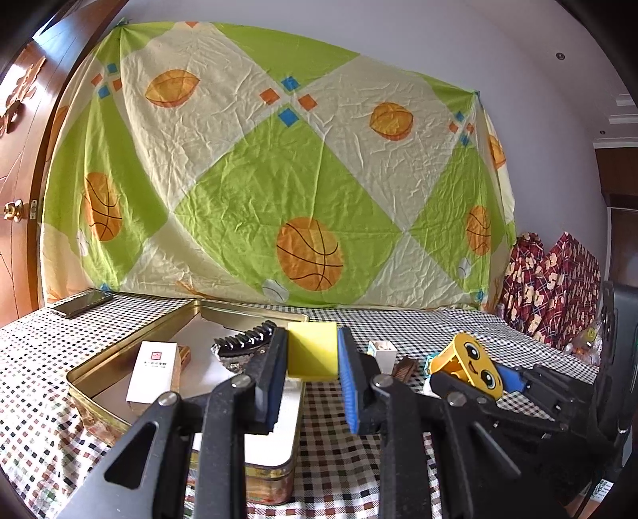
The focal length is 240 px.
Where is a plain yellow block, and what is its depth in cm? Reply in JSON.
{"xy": [312, 347], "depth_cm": 11.7}
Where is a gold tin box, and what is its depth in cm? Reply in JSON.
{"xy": [120, 347], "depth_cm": 19.0}
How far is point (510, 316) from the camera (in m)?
0.662
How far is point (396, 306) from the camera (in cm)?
61.5
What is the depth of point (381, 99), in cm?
50.9
